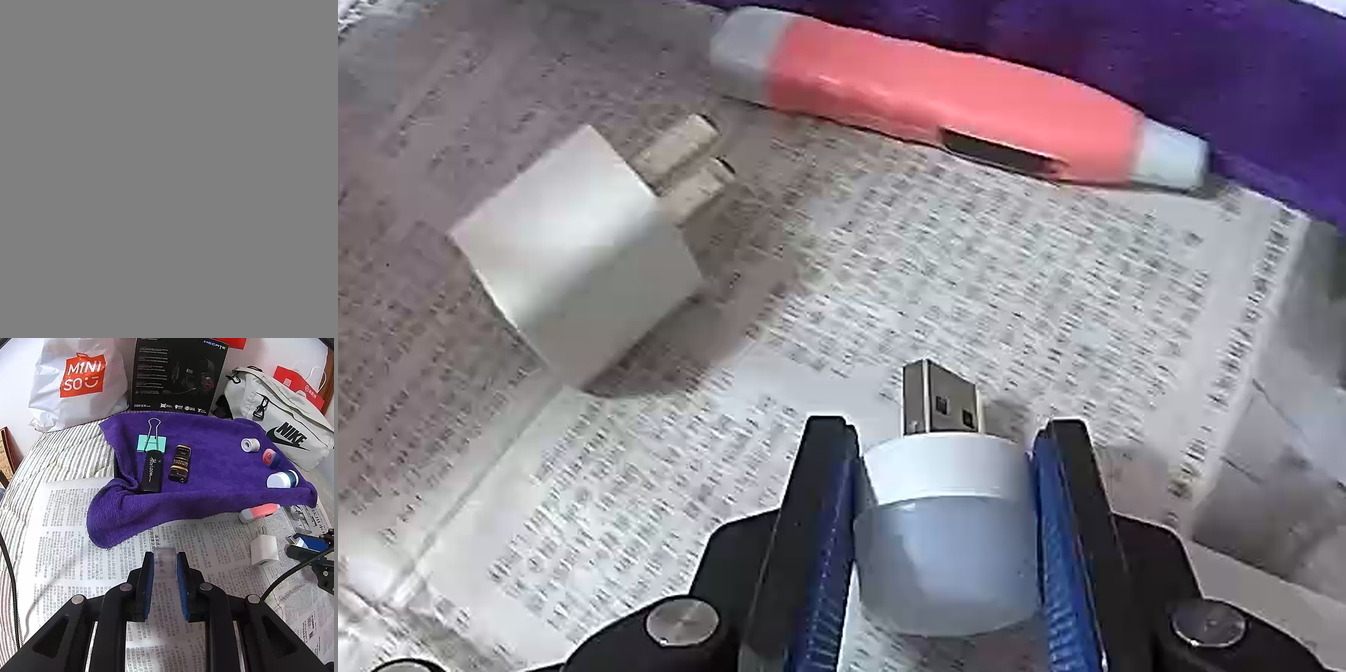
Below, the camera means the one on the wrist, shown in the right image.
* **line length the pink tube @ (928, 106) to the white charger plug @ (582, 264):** 6.2 centimeters
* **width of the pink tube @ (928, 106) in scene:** 1.6 centimeters
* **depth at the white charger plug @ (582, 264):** 12.7 centimeters
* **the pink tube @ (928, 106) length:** 9.0 centimeters
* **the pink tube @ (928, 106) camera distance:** 15.4 centimeters
